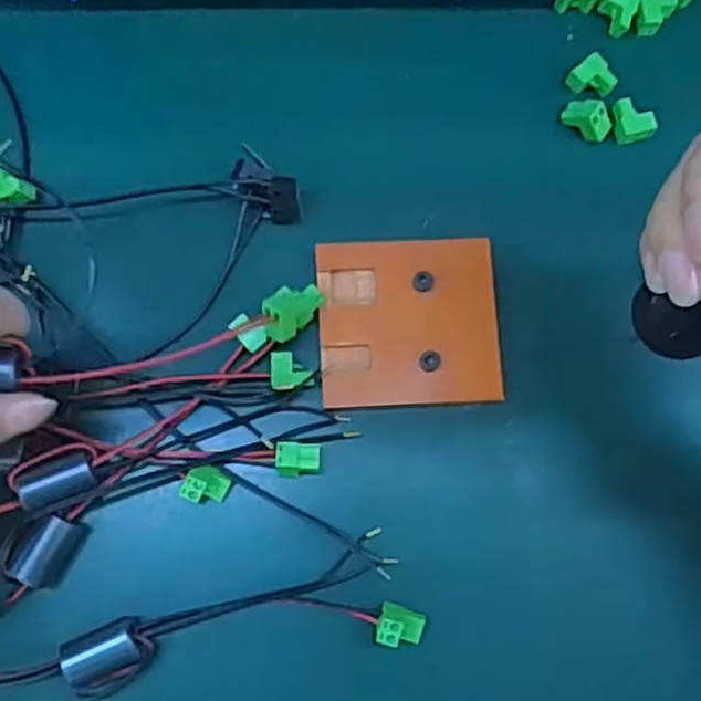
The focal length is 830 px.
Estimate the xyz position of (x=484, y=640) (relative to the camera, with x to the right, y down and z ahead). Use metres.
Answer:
(0.064, 0.139, 0.398)

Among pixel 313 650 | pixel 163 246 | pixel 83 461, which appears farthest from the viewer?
pixel 313 650

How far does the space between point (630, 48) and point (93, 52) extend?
0.250 metres

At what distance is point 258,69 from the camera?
1.277 feet

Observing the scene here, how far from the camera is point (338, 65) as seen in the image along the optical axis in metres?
0.395

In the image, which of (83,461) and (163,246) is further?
(163,246)

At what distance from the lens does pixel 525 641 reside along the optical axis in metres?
0.391

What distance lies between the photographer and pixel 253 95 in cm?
38.9

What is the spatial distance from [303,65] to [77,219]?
126 mm

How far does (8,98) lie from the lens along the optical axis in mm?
375

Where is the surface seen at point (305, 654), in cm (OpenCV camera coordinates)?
(-2.3, 15.6, 42.6)

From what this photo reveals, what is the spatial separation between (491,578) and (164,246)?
21.8 cm

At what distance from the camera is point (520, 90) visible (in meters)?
0.393

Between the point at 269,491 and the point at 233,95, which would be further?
the point at 233,95

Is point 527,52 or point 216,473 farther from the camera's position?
point 527,52

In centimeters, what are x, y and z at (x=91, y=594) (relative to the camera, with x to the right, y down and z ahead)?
(-10.7, 10.1, 34.5)

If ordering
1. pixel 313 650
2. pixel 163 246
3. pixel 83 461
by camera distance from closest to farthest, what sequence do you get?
pixel 83 461
pixel 163 246
pixel 313 650

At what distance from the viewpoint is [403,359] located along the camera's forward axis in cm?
35.8

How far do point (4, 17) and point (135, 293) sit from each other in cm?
14.3

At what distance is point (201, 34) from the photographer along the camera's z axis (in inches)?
15.39

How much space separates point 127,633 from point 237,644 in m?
0.117

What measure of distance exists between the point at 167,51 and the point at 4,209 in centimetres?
10.5

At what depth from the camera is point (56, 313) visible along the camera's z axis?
355 mm
